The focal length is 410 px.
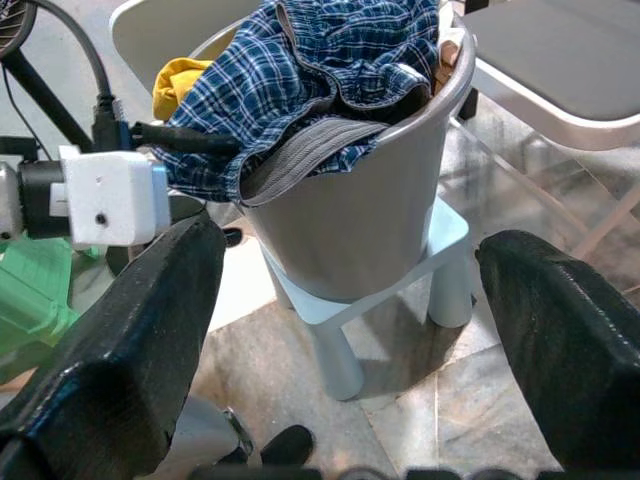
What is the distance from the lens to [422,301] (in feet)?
2.827

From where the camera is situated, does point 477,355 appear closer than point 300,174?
No

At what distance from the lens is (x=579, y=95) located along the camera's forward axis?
1.800 ft

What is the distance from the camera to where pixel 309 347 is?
2.806 feet

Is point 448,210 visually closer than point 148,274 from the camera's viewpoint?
No

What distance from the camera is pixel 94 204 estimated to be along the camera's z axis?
0.216 m

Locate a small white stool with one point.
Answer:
(399, 290)

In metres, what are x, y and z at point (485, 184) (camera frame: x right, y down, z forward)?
(0.411, -0.128, 1.006)

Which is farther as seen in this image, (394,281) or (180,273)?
(394,281)

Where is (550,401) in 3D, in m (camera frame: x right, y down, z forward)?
(0.042, 0.030, 0.075)

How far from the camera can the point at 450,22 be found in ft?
1.312

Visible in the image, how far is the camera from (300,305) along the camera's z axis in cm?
58.8

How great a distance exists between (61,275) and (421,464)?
947mm

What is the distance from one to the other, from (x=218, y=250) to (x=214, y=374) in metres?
0.844

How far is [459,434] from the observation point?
0.708 m

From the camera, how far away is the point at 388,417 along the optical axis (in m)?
0.747

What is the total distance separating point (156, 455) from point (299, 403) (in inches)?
30.70

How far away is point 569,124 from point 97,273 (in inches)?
44.69
